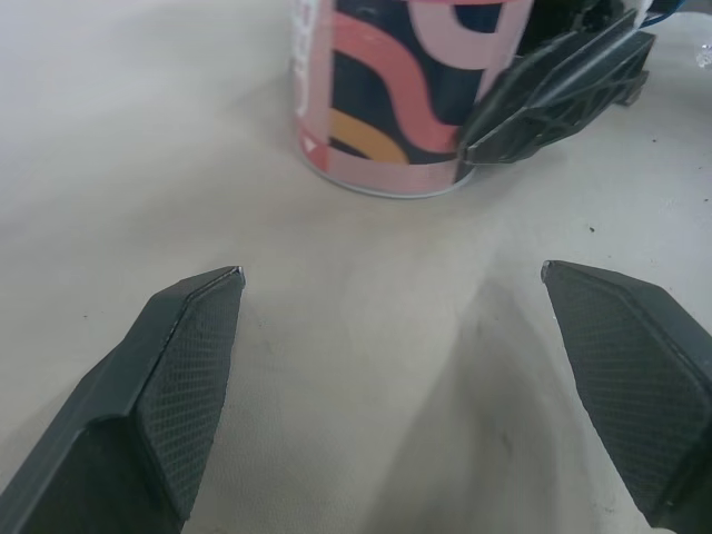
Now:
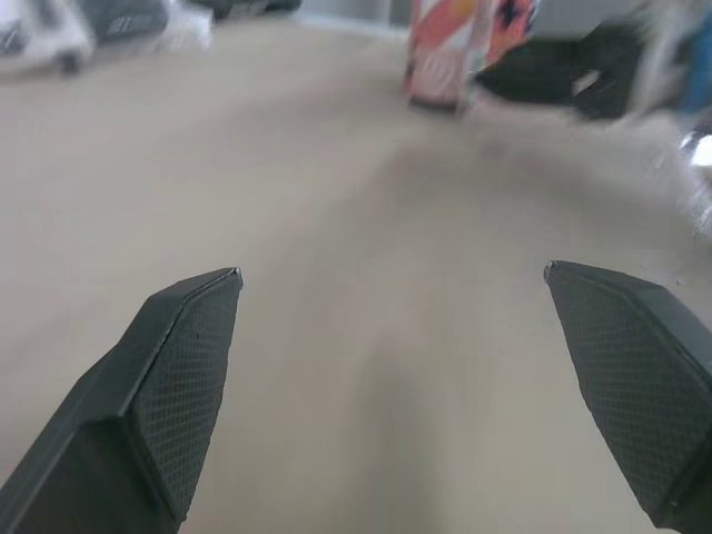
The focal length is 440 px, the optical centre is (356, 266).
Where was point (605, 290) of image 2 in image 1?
on the gripper
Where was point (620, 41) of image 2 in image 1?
out of view
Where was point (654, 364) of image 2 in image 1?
on the gripper
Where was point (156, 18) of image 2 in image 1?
out of view
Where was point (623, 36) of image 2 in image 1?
out of view
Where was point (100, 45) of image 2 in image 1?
out of view
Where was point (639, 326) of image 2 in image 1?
on the gripper
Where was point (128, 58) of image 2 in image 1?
out of view
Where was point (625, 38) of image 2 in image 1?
out of view
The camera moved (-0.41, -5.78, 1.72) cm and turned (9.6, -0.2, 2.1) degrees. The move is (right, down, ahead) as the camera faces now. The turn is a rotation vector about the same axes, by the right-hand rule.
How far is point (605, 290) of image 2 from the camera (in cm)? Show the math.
In image 1: it moves with the camera, so can't triangulate
Depth by eye: about 7.8 cm
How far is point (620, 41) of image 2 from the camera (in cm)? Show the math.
In image 1: out of view, so can't triangulate
Depth by eye: about 25.9 cm
